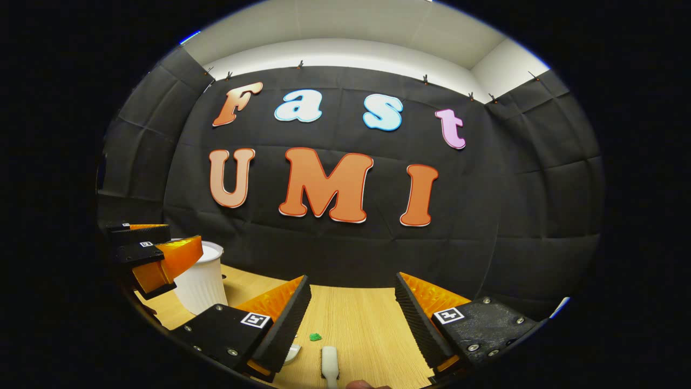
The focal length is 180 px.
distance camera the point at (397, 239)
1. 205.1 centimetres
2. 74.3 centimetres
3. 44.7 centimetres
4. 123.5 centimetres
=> 2.
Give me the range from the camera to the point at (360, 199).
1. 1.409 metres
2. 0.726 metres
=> 2.
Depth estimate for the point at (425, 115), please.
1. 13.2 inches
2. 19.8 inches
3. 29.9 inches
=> 3.
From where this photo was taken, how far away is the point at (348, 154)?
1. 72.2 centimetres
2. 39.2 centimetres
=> 1.
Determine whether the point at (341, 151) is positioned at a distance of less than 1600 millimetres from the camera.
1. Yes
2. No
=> 1.
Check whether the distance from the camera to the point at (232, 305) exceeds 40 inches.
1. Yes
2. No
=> 2.
